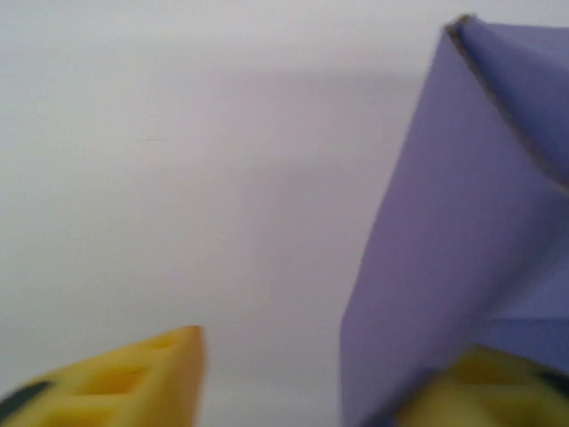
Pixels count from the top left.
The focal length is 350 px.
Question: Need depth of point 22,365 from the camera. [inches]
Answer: 7.3 in

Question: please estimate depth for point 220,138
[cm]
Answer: 24.7 cm

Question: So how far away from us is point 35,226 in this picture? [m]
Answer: 0.214 m

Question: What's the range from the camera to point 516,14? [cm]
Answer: 31.7 cm

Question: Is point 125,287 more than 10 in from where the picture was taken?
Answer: no

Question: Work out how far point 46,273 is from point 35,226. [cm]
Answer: 3.2 cm

